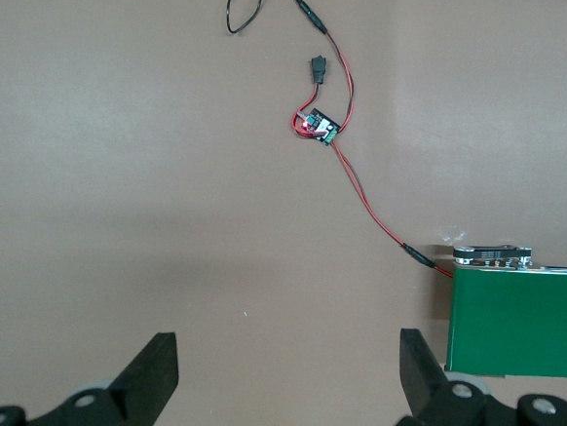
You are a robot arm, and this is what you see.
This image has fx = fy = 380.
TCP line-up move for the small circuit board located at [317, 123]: right by 13 mm, up by 135 mm
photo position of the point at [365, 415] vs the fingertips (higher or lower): lower
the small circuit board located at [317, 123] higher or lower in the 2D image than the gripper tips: higher
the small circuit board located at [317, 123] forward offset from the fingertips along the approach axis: 405 mm
